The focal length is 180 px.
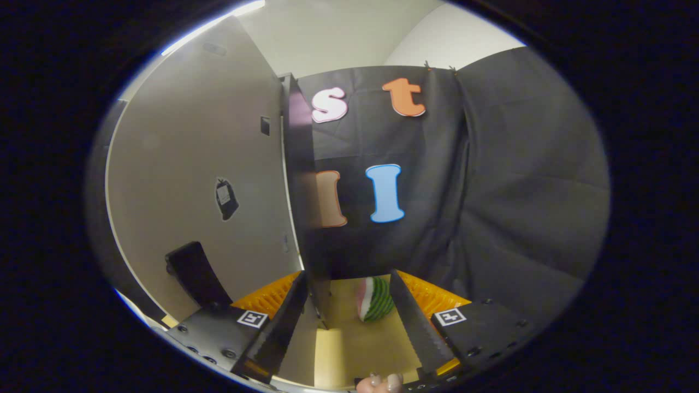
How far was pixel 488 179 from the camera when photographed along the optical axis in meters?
0.585

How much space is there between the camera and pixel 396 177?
0.762 metres

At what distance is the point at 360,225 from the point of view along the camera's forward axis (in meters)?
0.840

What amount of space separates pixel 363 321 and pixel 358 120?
96.7 cm

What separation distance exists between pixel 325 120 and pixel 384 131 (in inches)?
11.06

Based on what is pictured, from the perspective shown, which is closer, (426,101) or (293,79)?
(293,79)

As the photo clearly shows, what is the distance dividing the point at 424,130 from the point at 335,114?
16.22 inches

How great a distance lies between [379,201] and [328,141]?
1.280ft

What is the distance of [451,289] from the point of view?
877 mm

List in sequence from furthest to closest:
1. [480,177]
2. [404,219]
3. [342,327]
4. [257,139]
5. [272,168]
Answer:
[404,219]
[480,177]
[342,327]
[272,168]
[257,139]

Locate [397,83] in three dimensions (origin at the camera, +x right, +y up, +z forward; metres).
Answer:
(0.202, 0.648, 0.643)

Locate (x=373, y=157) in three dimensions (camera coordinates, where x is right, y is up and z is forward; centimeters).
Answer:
(8.4, 23.1, 75.5)

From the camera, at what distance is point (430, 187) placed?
2.414 feet

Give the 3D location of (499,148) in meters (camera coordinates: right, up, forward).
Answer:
(0.570, 0.250, 0.497)

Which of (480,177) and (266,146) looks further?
(480,177)

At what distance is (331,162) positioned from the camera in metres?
0.784

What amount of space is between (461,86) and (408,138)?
455 millimetres

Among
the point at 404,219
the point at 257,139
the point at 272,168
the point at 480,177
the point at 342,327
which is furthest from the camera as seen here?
the point at 404,219

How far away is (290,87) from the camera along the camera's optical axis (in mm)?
318

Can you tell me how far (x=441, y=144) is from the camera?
677mm

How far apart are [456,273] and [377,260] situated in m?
0.481

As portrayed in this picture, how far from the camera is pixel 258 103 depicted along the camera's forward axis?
235 millimetres
